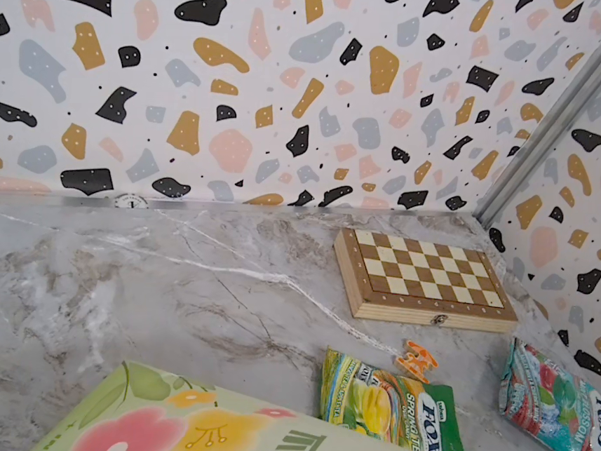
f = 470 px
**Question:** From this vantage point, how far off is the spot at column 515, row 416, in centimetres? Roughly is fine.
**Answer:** about 53 centimetres

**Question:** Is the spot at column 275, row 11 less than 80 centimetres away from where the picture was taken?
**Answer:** yes

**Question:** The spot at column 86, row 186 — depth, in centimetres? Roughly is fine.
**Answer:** about 58 centimetres

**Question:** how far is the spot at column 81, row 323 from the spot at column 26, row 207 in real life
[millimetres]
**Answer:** about 158 millimetres

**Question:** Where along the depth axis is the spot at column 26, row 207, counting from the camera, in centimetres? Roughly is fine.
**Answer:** about 52 centimetres

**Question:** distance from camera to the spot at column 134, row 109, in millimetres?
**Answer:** about 543 millimetres

